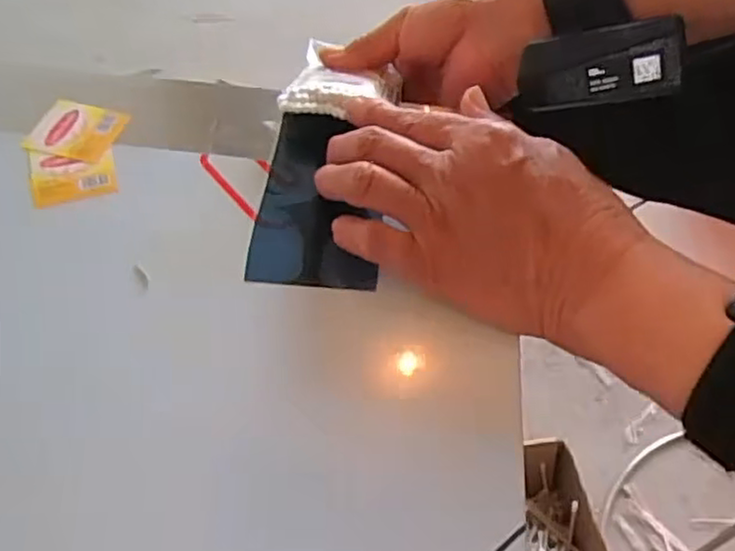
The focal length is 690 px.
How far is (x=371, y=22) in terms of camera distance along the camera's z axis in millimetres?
1304

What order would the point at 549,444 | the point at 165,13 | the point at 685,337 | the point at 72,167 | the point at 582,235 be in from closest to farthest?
the point at 685,337 → the point at 582,235 → the point at 72,167 → the point at 549,444 → the point at 165,13

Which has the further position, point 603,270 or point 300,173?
point 300,173

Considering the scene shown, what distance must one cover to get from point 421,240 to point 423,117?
64 mm

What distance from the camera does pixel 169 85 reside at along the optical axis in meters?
0.388

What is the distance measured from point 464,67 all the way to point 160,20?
96.5 centimetres

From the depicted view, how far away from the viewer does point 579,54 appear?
31.4cm

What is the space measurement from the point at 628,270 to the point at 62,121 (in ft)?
0.958

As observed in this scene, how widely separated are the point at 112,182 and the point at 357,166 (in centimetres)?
13.1

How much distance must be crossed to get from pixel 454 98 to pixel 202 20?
942mm

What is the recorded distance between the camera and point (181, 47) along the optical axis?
1180 mm

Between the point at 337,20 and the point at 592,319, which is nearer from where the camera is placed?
the point at 592,319

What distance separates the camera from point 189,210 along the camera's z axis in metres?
0.344

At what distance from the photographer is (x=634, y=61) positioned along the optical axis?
30.4 cm

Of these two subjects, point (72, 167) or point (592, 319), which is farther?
point (72, 167)

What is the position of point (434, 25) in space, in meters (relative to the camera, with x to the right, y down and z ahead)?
(0.037, -0.138, 0.380)

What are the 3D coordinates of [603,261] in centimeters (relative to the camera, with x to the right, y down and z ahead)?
(9.1, -0.5, 26.6)

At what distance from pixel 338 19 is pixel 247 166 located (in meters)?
0.997

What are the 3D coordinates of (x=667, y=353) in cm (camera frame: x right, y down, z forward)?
(10.7, 2.8, 24.6)

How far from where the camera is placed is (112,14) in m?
1.185

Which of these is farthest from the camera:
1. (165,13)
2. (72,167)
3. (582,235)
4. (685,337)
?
(165,13)

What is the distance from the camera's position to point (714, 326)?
0.240 meters

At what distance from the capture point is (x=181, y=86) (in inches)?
15.29
